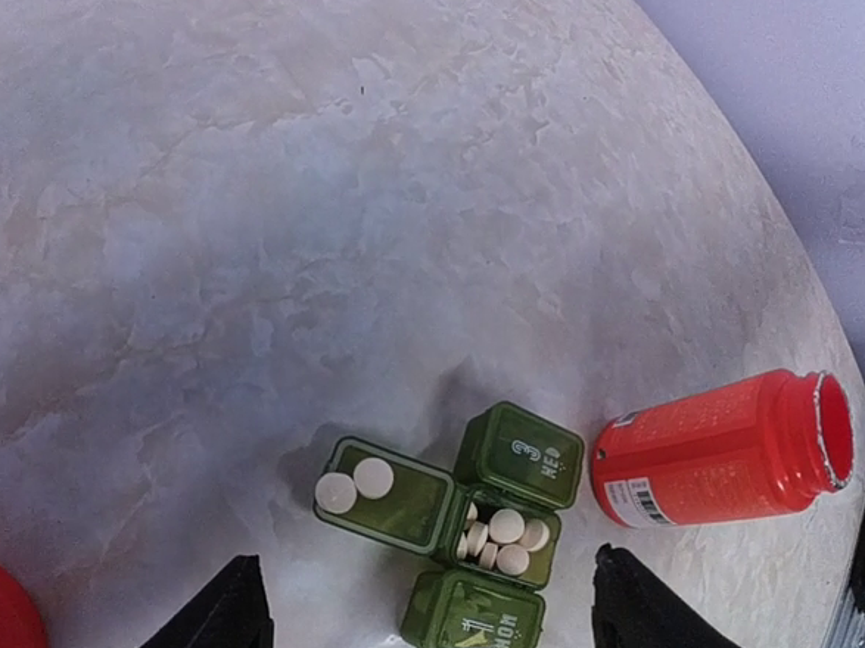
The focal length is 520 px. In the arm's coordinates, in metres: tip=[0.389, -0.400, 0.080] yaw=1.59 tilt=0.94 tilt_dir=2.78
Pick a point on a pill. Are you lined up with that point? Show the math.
Pill: at (372, 473)
Going straight down, the gripper lands at: (329, 560)
Error right in the picture ≈ 0.009 m
Error up in the picture ≈ 0.028 m
Picture right, in the arm's axes = (cos(yaw), sin(yaw)) = (cos(1.59), sin(1.59)) = (-0.019, 1.000)
Picture up, in the arm's axes = (-sin(yaw), cos(yaw)) = (-1.000, -0.019)
Move = error right × picture right + error up × picture up = 0.009 × (-0.019, 1.000) + 0.028 × (-1.000, -0.019) = (-0.028, 0.008) m
Goal = tip + move = (0.389, -0.400) + (-0.028, 0.008) = (0.361, -0.392) m
Length of the move = √((-0.028)² + 0.008²) = 0.029 m
Lined up (within 0.02 m)? 0.029 ≥ 0.02, so no
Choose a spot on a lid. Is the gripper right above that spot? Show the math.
Lid: at (408, 517)
Going straight down, the gripper lands at: (329, 560)
Error right in the picture ≈ 0.020 m
Error up in the picture ≈ 0.015 m
Picture right, in the arm's axes = (cos(yaw), sin(yaw)) = (cos(1.59), sin(1.59)) = (-0.019, 1.000)
Picture up, in the arm's axes = (-sin(yaw), cos(yaw)) = (-1.000, -0.019)
Move = error right × picture right + error up × picture up = 0.020 × (-0.019, 1.000) + 0.015 × (-1.000, -0.019) = (-0.015, 0.020) m
Goal = tip + move = (0.389, -0.400) + (-0.015, 0.020) = (0.374, -0.380) m
Length of the move = √((-0.015)² + 0.020²) = 0.025 m
Lined up (within 0.02 m)? 0.025 ≥ 0.02, so no
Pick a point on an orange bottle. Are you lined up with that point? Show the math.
Orange bottle: at (749, 448)
Going straight down, the gripper lands at: (329, 560)
Error right in the picture ≈ 0.114 m
Error up in the picture ≈ 0.027 m
Picture right, in the arm's axes = (cos(yaw), sin(yaw)) = (cos(1.59), sin(1.59)) = (-0.019, 1.000)
Picture up, in the arm's axes = (-sin(yaw), cos(yaw)) = (-1.000, -0.019)
Move = error right × picture right + error up × picture up = 0.114 × (-0.019, 1.000) + 0.027 × (-1.000, -0.019) = (-0.029, 0.113) m
Goal = tip + move = (0.389, -0.400) + (-0.029, 0.113) = (0.360, -0.287) m
Length of the move = √((-0.029)² + 0.113²) = 0.117 m
Lined up (within 0.02 m)? 0.117 ≥ 0.02, so no
